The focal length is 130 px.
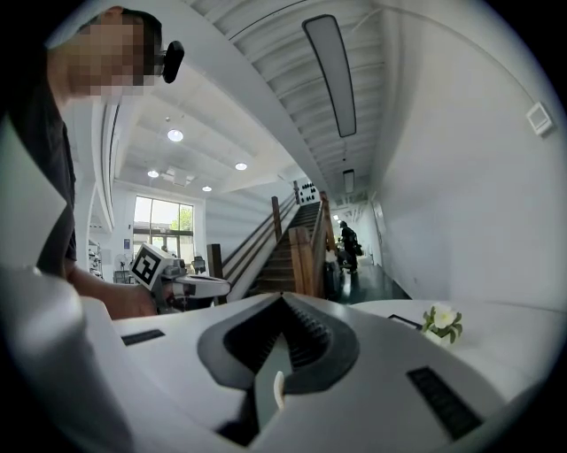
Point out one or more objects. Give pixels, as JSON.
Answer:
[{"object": "flowers", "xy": [441, 319]}]

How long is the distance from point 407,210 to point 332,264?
158.0 centimetres

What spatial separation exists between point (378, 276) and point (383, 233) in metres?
1.182

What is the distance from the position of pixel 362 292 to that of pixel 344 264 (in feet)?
3.206

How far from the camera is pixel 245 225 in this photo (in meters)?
2.721

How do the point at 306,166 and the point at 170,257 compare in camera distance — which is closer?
the point at 170,257

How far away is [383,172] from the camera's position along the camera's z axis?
2.053m

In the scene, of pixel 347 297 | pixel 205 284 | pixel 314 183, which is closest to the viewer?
pixel 205 284

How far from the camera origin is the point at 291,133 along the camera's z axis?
140.2cm

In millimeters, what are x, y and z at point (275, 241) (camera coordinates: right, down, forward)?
(-270, 381, 3522)

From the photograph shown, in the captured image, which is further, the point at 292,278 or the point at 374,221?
the point at 374,221

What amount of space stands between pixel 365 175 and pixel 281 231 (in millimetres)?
2768

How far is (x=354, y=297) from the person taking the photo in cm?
228.1

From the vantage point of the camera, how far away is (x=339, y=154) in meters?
2.186

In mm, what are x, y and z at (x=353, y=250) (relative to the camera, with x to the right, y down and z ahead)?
(1912, 678, 3491)

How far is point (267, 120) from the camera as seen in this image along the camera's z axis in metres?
1.162

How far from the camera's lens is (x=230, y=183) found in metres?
6.272

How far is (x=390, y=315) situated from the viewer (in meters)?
0.444
